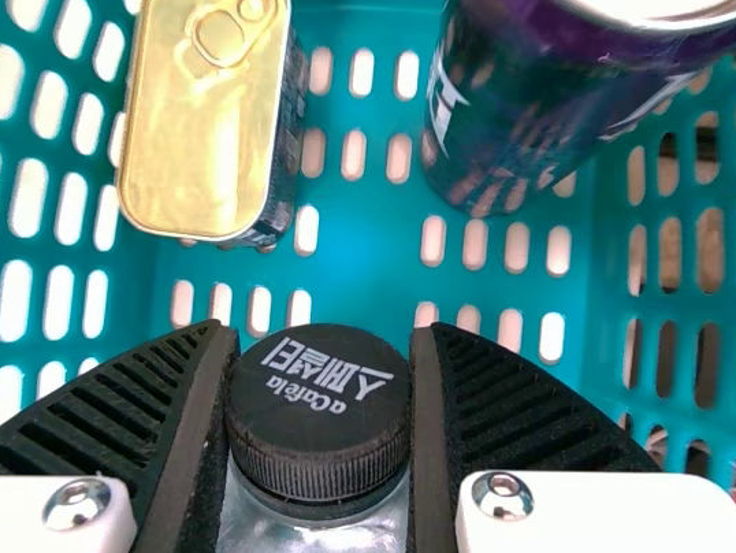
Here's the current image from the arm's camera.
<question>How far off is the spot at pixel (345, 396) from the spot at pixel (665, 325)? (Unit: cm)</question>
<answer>12.7 centimetres</answer>
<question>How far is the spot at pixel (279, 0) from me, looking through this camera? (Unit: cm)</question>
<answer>19.7 centimetres</answer>
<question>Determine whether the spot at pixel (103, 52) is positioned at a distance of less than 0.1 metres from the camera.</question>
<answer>nope</answer>
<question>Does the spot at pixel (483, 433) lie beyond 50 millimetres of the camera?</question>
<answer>yep</answer>
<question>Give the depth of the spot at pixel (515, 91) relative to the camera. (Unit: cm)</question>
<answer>11.1 centimetres</answer>
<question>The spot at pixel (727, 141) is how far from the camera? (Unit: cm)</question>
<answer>15.5 centimetres</answer>
